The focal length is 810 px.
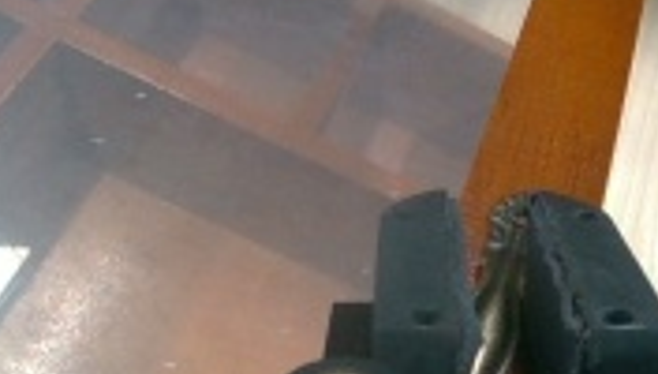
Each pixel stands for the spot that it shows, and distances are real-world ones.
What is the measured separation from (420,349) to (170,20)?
0.456 ft

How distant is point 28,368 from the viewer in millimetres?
136

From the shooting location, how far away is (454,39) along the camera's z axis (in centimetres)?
19.5

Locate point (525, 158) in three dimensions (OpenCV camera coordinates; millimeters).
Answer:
(40, -6, 163)

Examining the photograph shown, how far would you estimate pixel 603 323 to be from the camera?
0.247ft

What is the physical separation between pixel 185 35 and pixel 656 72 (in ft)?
0.743

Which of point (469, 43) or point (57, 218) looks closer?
point (57, 218)

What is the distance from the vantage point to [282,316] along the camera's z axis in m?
0.150

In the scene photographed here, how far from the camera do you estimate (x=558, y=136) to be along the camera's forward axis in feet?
0.542

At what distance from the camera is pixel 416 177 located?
17.2 centimetres

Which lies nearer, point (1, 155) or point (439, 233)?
point (439, 233)

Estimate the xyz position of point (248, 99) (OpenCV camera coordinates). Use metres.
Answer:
(-0.017, -0.019, 0.185)

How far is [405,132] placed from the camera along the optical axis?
0.587 feet

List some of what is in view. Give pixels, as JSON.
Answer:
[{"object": "small brass clasp", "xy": [487, 330]}]

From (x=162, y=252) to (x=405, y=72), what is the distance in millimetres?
69

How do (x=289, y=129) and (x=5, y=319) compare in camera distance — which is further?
(x=289, y=129)

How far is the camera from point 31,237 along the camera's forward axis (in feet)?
0.528

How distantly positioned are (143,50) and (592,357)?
144 mm
